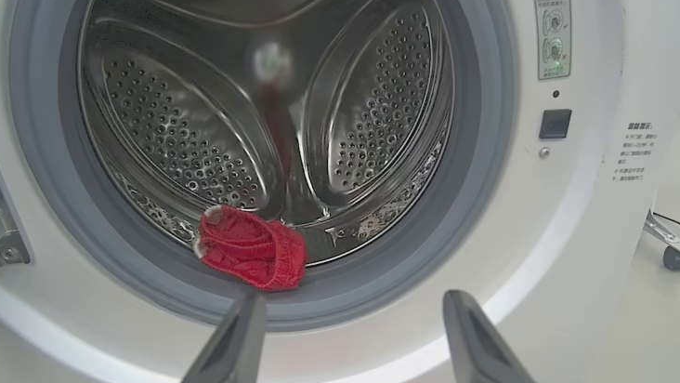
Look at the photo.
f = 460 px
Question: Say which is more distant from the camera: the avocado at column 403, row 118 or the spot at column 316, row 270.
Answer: I'd need a view that shows the avocado, and this one doesn't.

Question: Point to the grey seal.
Answer: column 40, row 178

